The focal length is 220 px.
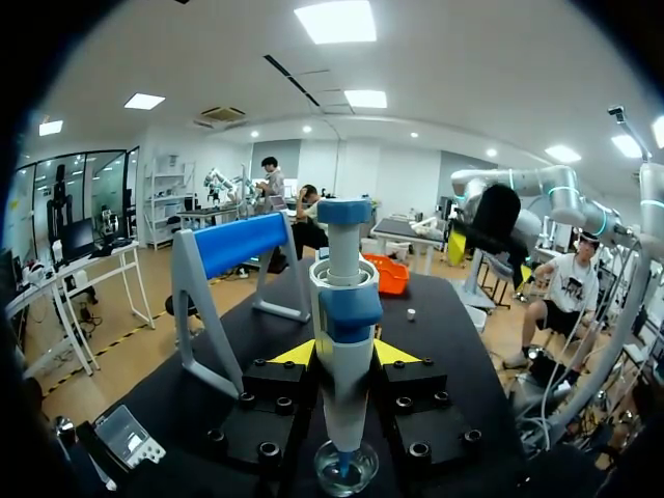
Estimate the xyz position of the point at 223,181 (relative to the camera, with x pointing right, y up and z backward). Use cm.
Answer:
(-155.8, 103.1, -244.3)

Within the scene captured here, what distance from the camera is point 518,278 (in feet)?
0.687

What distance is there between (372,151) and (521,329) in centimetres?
482.9

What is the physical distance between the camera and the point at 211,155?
437.9cm

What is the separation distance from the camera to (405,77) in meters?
1.884

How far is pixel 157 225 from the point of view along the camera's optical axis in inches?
122.40

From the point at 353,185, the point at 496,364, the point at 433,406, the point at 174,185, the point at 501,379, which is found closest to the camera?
the point at 433,406

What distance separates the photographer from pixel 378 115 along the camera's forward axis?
3.337m

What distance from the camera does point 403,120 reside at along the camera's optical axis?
3281mm

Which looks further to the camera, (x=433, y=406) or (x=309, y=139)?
(x=309, y=139)

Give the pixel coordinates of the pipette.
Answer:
[344,310]

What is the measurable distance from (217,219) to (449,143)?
5817 millimetres

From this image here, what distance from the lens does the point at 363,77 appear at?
2.041 meters

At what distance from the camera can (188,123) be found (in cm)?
310.8

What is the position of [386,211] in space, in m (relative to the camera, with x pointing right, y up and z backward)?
(1.085, 1.221, -5.347)

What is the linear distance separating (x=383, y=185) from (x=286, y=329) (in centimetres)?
523.0

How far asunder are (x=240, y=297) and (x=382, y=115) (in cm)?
370.0

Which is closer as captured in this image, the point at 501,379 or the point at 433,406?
the point at 433,406
